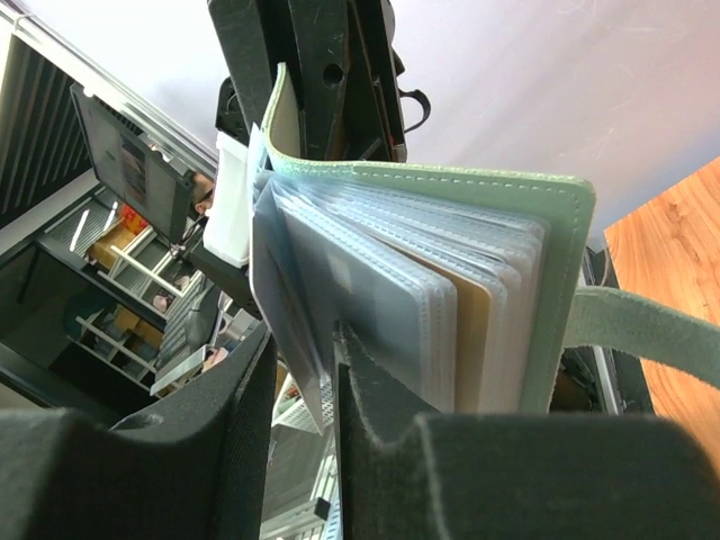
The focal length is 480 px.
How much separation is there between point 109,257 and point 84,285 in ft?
1.24

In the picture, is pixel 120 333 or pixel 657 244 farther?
pixel 120 333

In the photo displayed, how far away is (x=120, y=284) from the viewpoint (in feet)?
14.54

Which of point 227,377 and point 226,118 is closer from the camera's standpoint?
point 227,377

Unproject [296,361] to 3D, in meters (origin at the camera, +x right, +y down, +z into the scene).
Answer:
(-0.020, 0.029, 0.153)

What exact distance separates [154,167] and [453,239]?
63.2 cm

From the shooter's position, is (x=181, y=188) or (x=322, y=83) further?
(x=181, y=188)

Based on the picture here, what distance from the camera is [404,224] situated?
0.12m

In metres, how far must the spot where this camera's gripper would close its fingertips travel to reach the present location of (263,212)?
0.04

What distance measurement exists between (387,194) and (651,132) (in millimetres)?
640

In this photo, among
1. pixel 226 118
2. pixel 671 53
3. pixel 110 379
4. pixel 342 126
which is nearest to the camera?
pixel 342 126

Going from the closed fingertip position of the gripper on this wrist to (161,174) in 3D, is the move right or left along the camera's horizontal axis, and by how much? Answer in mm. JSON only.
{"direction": "left", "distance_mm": 263}

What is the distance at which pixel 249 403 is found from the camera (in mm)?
93

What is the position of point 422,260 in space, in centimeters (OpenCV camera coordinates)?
(1.5, -0.2, 12.0)

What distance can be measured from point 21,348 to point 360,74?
15.575 feet

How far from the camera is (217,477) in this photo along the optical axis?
6.6 centimetres

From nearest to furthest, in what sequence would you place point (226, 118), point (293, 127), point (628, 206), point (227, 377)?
1. point (227, 377)
2. point (293, 127)
3. point (226, 118)
4. point (628, 206)

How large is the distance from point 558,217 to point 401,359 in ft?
0.17

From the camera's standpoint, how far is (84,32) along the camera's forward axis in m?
0.71

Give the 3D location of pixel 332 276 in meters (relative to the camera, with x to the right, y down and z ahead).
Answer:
(-0.008, 0.002, 0.135)

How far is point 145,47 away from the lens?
0.70m

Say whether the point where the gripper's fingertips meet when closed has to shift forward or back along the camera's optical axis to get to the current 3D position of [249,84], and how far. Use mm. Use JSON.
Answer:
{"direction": "forward", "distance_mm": 47}

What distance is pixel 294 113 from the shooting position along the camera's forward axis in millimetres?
186

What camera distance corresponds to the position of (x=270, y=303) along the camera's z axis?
0.464 feet

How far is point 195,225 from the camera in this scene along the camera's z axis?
31.19 inches

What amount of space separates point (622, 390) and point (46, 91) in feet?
13.24

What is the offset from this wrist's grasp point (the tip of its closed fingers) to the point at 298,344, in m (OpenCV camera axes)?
(-0.003, 0.005, 0.003)
